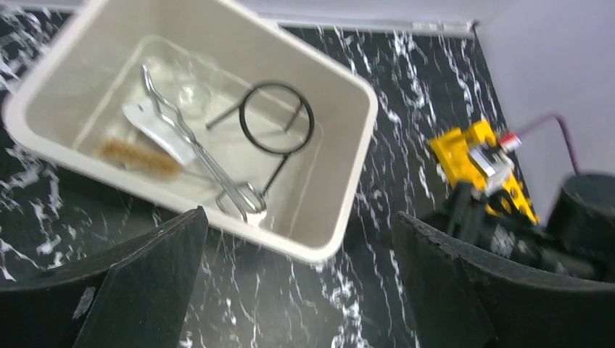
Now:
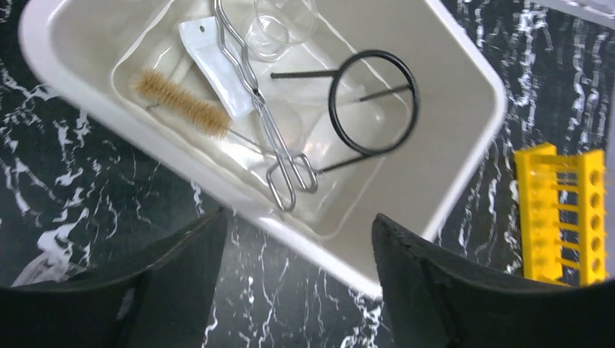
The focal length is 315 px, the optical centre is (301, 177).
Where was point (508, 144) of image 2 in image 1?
[422, 137]
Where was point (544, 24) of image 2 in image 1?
[413, 44]
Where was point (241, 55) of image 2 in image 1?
[176, 118]
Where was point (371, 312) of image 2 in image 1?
[350, 308]
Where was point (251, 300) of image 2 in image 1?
[233, 321]
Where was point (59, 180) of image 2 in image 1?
[40, 249]
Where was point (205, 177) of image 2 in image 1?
[153, 189]
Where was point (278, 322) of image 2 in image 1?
[264, 337]
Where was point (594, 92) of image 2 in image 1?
[476, 82]
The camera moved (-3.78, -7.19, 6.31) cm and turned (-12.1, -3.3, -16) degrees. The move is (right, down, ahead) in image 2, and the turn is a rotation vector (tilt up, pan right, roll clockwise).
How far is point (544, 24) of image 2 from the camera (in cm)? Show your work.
Match in image 1: (413, 44)
Lens distortion: small
Corrected for the turn = (413, 44) rotated by (12.1, 3.3, 16) degrees = (495, -1)
Parallax in x = 495 − 544 = -49 px
Pixels from centre = 495 − 301 = 194 px
Depth = (focal length × move right − pixels from centre × move ahead) / parallax = (315 × (-3.78) − 194 × 6.31) / (-49) = (-1190.7 − 1224.14) / (-49) = -2414.84 / (-49) = 49.3 cm
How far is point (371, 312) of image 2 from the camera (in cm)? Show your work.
Match in image 1: (350, 308)
Lens distortion: small
Corrected for the turn = (350, 308) rotated by (12.1, 3.3, 16) degrees = (338, 247)
Parallax in y = 247 − 312 = -65 px
Pixels from centre = 247 − 177 = 70 px
Depth = (focal length × move down − pixels from centre × move ahead) / parallax = (315 × (-7.19) − 70 × 6.31) / (-65) = (-2264.85 − 441.7) / (-65) = -2706.55 / (-65) = 41.6 cm
